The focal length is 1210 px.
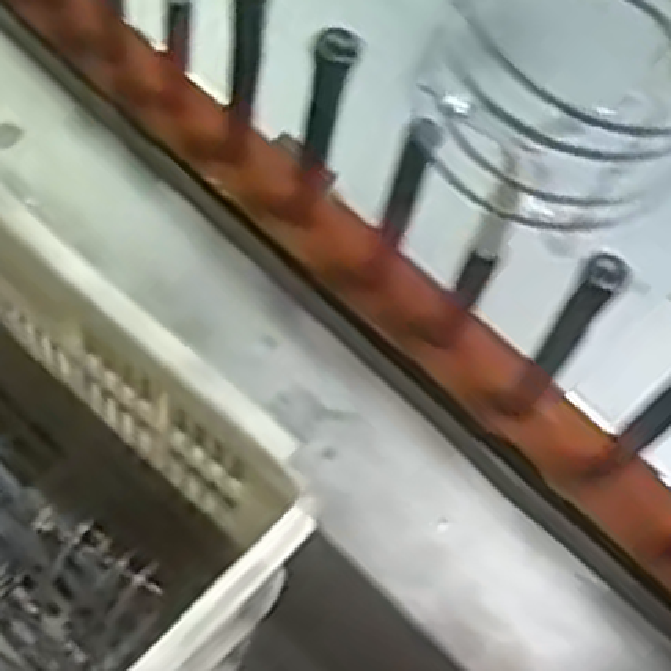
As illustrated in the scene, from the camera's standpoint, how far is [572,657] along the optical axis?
61.7 cm

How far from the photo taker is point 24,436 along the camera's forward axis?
31.52 inches

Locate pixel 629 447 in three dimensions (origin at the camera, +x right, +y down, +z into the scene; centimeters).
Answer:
(14.0, 5.4, 59.6)

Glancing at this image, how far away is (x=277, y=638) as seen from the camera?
0.77m

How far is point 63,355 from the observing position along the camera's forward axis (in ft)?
2.18

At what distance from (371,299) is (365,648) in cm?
22.9

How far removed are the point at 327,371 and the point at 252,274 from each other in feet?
0.23

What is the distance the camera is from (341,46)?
0.56 meters

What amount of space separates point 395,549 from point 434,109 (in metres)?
0.23

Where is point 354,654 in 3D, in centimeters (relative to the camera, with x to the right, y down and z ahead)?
(1.1, 19.6, 74.8)

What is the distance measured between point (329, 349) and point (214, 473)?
10.4 cm

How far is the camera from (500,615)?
61.5 centimetres

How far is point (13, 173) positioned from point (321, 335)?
207mm

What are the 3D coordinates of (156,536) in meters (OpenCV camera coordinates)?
(-0.107, 0.120, 0.716)

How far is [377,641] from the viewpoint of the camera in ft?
2.44

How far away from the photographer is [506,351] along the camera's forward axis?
2.095 feet

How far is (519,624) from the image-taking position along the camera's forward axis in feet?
2.02
